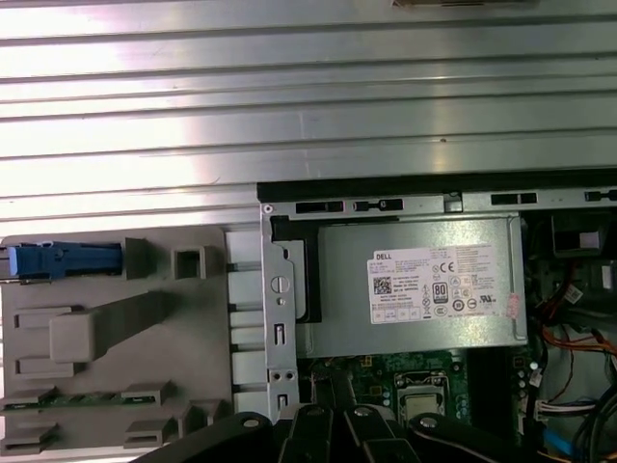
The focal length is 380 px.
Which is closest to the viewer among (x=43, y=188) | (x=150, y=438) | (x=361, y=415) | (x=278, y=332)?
(x=361, y=415)

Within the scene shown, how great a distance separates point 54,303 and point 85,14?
0.291 m

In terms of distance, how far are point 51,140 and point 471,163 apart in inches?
16.77

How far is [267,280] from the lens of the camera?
8.14 inches

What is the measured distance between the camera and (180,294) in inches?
14.62

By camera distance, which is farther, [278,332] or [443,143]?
[443,143]

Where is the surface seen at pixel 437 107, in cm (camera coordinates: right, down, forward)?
(13.2, -13.2, 39.0)

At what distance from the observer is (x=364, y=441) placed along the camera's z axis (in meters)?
0.096

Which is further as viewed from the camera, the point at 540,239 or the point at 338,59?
the point at 338,59

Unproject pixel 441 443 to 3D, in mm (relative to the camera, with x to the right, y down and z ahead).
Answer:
(34, 53, 96)

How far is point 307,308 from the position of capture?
210 millimetres

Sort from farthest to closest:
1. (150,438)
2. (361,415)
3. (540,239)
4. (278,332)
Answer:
1. (150,438)
2. (540,239)
3. (278,332)
4. (361,415)

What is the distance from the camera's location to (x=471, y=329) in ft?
0.732

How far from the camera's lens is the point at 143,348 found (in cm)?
36.8

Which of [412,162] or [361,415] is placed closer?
[361,415]

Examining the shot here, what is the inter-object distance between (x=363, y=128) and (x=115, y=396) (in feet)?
1.159

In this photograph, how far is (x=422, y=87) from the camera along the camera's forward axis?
1.279 feet

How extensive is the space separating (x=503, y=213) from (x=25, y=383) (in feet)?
1.438

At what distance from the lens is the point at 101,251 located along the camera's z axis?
30.5cm

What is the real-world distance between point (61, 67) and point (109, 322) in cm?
28.6

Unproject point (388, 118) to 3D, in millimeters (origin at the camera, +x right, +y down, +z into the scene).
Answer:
(82, -120, 388)

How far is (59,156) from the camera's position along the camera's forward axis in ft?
1.244

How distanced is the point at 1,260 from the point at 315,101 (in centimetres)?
29.2
